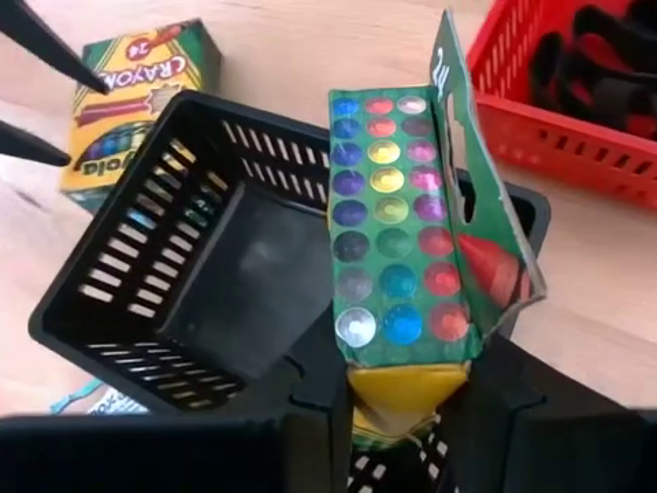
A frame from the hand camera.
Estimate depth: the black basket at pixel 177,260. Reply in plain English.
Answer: The depth is 21.1 cm.
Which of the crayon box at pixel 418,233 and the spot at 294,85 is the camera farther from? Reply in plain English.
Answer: The spot at 294,85 is deeper.
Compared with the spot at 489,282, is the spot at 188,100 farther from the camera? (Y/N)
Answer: Y.
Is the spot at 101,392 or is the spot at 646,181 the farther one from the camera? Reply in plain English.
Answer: Probably the spot at 101,392.
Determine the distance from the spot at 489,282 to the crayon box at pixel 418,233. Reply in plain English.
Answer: The distance is about 1.8 cm.
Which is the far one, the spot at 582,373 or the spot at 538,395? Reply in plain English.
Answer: The spot at 582,373, by depth.
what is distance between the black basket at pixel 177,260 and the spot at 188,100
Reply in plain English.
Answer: They're about 7.3 cm apart.
